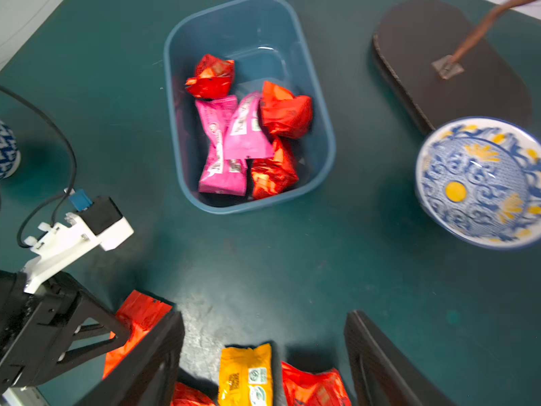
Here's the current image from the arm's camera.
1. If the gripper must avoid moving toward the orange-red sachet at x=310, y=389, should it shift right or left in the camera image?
left
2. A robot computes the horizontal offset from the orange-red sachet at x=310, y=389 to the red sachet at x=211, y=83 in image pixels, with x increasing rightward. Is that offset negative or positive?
negative
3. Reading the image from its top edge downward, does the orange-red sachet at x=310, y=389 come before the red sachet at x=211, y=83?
no
